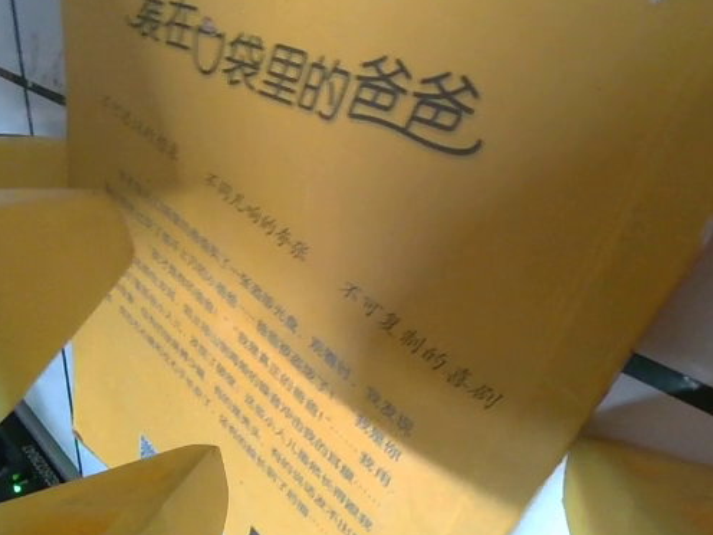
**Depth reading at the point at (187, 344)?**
Roughly 14.3 cm.

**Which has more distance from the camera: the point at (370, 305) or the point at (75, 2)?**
The point at (75, 2).

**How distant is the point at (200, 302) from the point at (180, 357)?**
Roughly 2.2 cm.

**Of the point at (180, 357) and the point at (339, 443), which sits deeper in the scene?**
The point at (180, 357).

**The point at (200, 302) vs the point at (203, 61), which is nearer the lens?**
The point at (203, 61).

